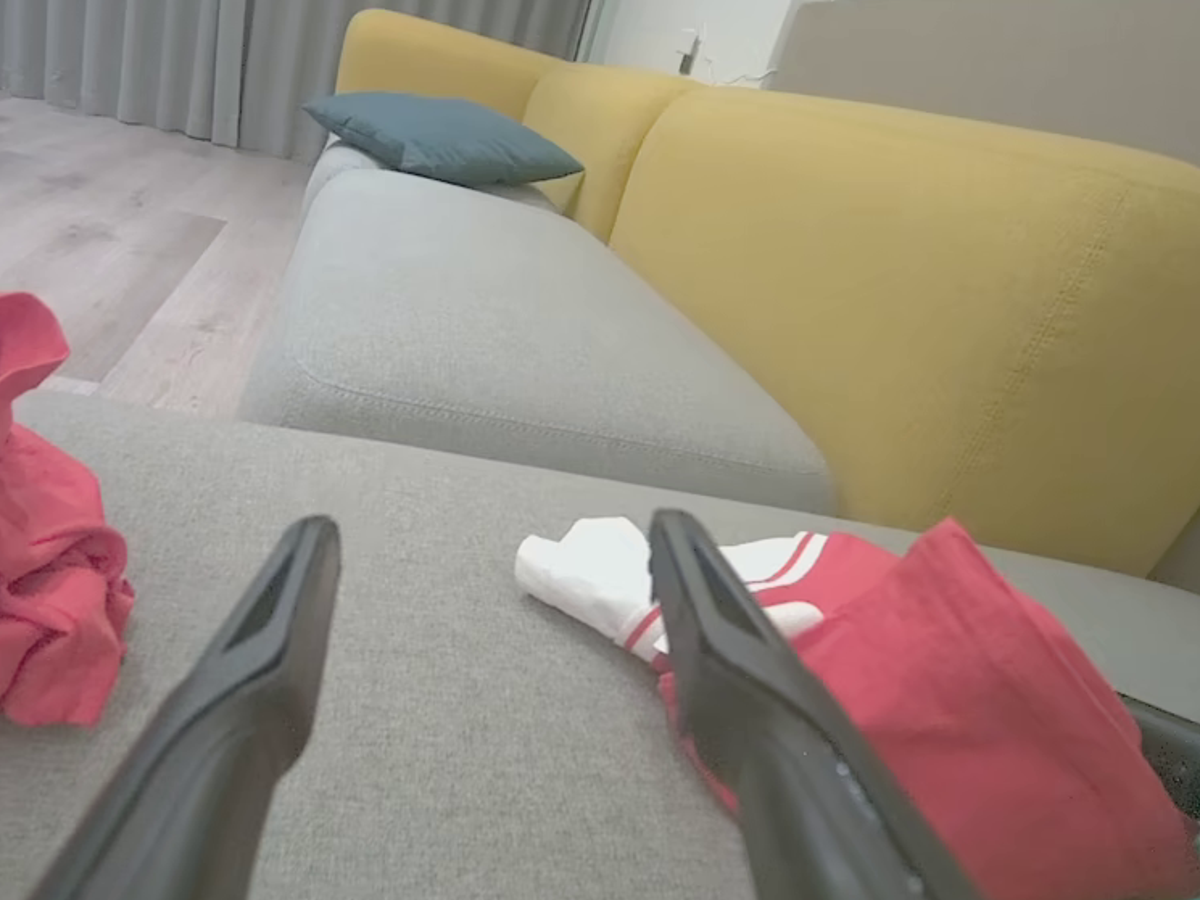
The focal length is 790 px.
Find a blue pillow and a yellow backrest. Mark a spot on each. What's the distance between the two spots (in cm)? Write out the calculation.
Blue pillow: at (442, 139), depth ≈ 162.8 cm
Yellow backrest: at (1007, 300), depth ≈ 65.9 cm
Gap across the image ≈ 76.3 cm
Depth gap = 162.8 - 65.9 = 96.9 cm
Distance = sqrt(gap across the image^2 + depth gap^2) = sqrt(76.3^2 + 96.9^2) = 123.3 cm
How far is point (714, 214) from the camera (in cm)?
121.1
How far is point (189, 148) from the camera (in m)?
3.10
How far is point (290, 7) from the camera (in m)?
3.24
